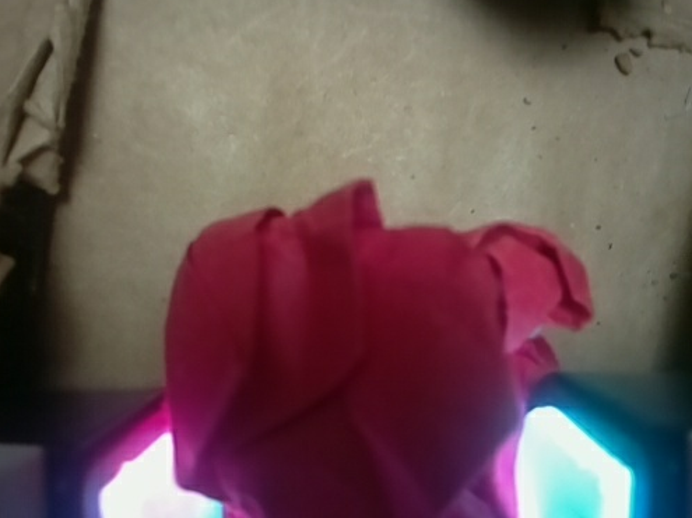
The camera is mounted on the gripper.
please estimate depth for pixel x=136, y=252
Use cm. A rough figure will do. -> 7 centimeters from the camera.
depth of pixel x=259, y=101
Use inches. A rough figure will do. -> Pixel x=259, y=101 sits about 3 inches away.
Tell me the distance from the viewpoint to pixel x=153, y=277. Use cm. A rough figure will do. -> The camera is 7 centimeters from pixel x=153, y=277.
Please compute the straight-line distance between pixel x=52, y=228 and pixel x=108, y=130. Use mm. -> 17 millimeters or so.
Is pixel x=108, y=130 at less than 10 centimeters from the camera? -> yes
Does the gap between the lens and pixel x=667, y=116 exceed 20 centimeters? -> no
